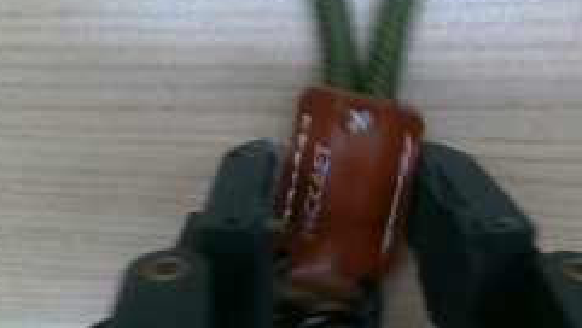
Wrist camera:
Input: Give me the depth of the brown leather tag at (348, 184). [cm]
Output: About 8.3 cm from the camera.
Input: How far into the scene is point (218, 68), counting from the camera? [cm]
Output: Looks like 10.7 cm.
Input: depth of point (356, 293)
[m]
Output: It's roughly 0.088 m from the lens.
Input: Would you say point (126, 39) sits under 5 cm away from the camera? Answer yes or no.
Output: no
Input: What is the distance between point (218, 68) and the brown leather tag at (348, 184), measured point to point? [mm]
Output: Around 41 mm, point to point.
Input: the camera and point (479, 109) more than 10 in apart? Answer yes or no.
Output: no
